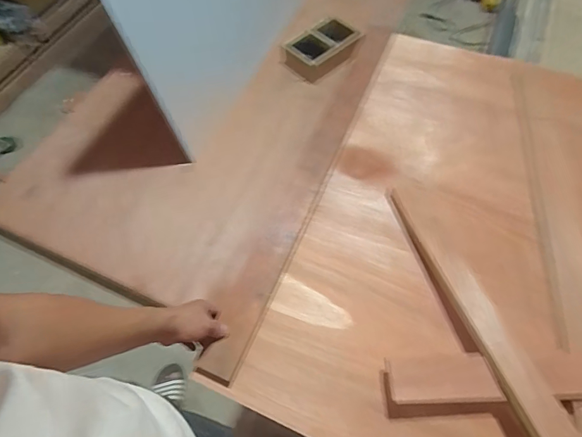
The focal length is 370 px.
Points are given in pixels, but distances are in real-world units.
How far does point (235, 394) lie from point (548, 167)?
803mm

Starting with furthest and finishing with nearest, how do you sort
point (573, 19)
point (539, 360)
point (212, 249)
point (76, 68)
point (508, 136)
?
point (76, 68) → point (212, 249) → point (573, 19) → point (508, 136) → point (539, 360)

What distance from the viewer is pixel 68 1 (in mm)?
1909

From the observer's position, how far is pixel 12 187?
5.430 ft

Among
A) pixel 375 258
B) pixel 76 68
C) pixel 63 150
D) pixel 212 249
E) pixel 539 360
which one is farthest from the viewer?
pixel 76 68

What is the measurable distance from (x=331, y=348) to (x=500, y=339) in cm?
27.3

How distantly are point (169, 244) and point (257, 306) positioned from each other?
934 mm

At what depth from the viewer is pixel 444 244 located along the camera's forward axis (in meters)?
0.721

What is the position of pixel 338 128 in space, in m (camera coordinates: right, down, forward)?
(0.111, -0.210, 0.867)

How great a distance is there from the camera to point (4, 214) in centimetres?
162.2

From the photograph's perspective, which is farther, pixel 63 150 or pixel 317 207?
pixel 63 150

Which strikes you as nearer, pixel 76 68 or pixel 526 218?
pixel 526 218

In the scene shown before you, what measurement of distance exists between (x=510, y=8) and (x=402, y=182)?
97.0 centimetres

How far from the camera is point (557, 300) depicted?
2.169 feet

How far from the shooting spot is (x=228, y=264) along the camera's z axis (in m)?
1.392

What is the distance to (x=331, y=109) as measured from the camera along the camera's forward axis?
88.9 cm

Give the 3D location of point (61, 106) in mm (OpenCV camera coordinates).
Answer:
(-1182, -579, 1905)

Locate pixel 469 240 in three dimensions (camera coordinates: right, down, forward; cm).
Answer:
(35.3, 4.3, 73.1)

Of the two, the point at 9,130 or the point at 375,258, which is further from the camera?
the point at 9,130

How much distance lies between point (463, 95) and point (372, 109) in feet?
0.773

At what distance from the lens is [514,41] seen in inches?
46.40

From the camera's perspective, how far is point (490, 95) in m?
0.910

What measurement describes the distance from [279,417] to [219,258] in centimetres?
86.6
